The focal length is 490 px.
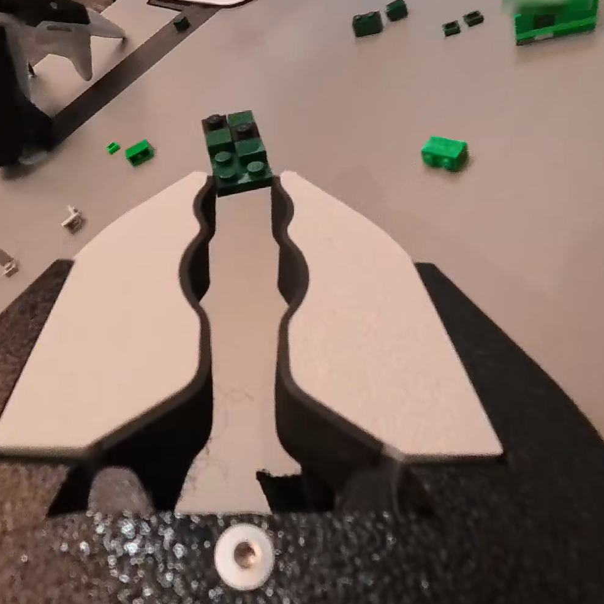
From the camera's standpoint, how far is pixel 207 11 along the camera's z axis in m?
0.378

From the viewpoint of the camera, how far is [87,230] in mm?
276

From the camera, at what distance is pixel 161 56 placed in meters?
0.365

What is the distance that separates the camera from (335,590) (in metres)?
0.054

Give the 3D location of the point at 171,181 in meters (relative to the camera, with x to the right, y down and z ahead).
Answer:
(-0.078, -0.072, 0.274)

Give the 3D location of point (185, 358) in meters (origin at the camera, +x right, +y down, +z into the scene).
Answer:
(-0.018, 0.008, 0.076)

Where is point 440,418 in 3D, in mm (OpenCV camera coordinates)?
(18, 14, 74)

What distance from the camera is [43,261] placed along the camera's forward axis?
276 mm

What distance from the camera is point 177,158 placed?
0.284 m

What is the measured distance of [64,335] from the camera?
7.7cm

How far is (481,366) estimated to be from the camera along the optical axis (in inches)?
3.22

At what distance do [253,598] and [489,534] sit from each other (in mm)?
28

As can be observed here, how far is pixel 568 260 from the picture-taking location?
7.06 inches
